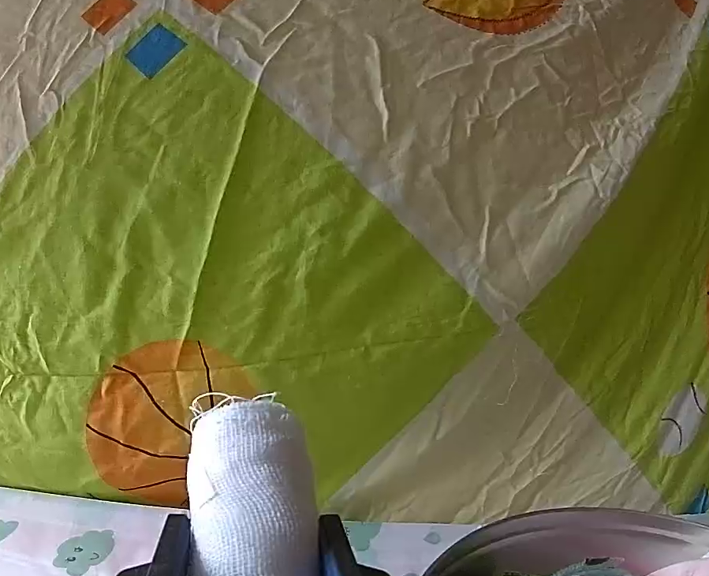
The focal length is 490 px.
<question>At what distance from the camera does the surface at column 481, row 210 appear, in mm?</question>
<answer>Close to 344mm.</answer>
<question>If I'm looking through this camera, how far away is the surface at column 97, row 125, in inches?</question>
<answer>Looks like 12.5in.</answer>
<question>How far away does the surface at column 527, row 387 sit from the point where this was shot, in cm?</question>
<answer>Depth: 37.2cm.</answer>
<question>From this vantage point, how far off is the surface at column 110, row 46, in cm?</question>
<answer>Around 31.7cm.</answer>
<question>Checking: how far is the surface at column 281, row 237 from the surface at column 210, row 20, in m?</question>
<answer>It's about 0.183m.</answer>
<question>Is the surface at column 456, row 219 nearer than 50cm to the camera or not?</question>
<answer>yes</answer>
